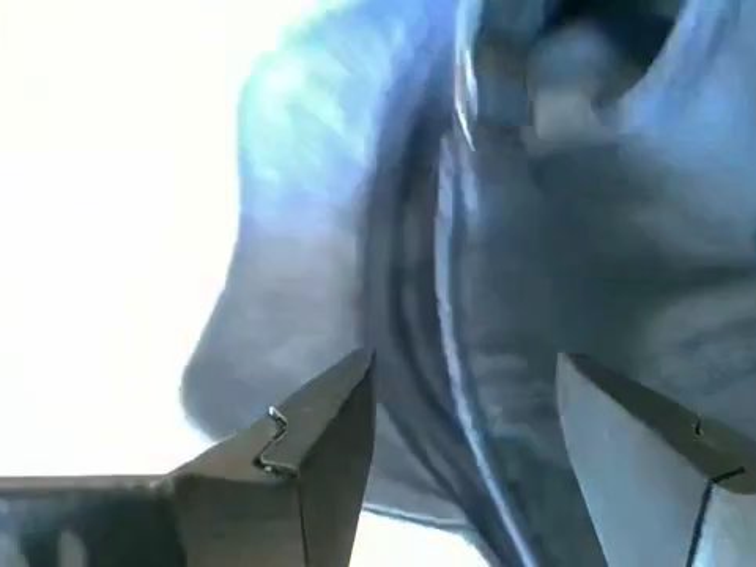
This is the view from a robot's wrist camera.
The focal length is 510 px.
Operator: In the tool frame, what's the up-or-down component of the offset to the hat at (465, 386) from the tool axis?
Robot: Looks like 1.5 inches down.
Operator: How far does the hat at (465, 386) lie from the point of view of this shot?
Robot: Depth: 7.0 inches.
